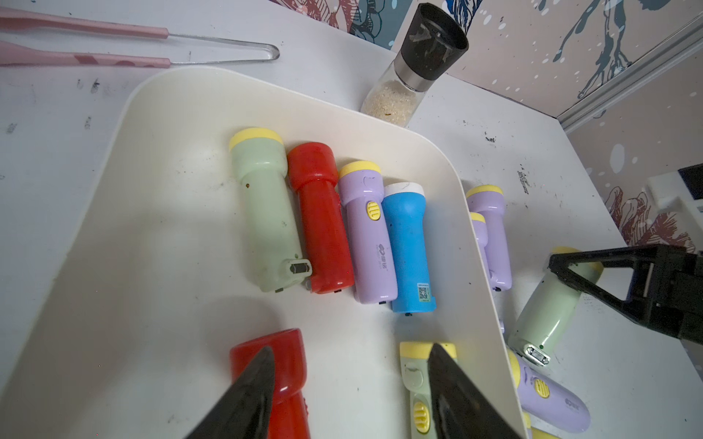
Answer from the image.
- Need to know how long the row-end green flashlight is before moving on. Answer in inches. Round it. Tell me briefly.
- Maybe 5 in.
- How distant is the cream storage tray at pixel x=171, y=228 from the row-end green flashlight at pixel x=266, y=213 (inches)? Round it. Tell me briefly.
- That's roughly 3 in.
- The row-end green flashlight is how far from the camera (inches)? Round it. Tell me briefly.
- The camera is 7 in from the row-end green flashlight.
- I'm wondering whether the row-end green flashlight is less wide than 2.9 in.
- yes
